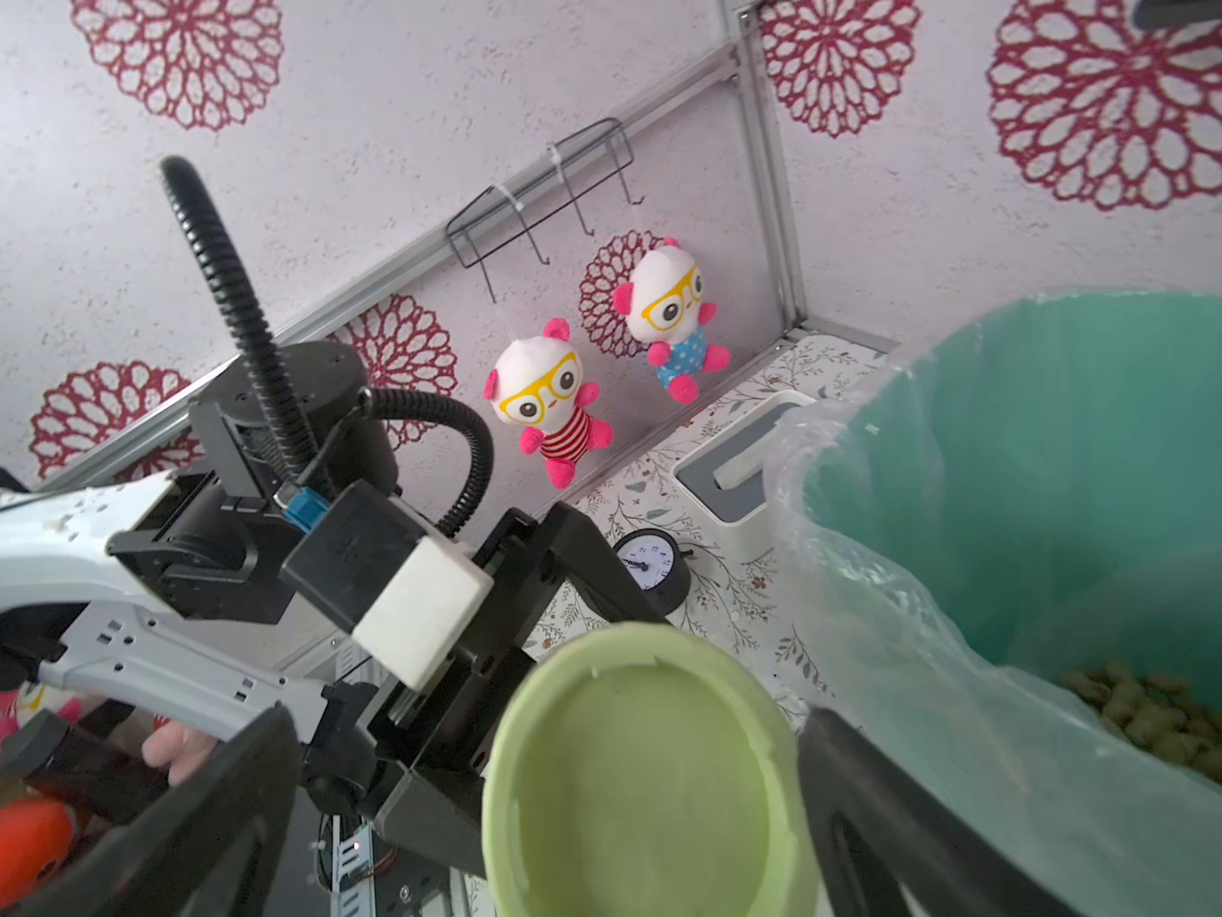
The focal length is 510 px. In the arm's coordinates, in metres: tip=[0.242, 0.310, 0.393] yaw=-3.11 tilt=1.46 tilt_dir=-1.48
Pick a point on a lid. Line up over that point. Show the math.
Lid: at (641, 777)
Where the gripper would land: (632, 835)
Offset right in the image ≈ 0.005 m
Offset up in the image ≈ 0.008 m
Image right, in the arm's axes = (cos(yaw), sin(yaw)) = (cos(-3.11), sin(-3.11)) = (-1.000, -0.032)
Image up, in the arm's axes = (-sin(yaw), cos(yaw)) = (0.032, -1.000)
Move = offset right × image right + offset up × image up = 0.005 × (-1.000, -0.032) + 0.008 × (0.032, -1.000) = (-0.005, -0.008) m
New position = tip + move = (0.242, 0.310) + (-0.005, -0.008) = (0.237, 0.302) m
Distance to move = √((-0.005)² + (-0.008)²) = 0.009 m
Lined up before moving (within 0.02 m)? 0.009 < 0.02, so yes
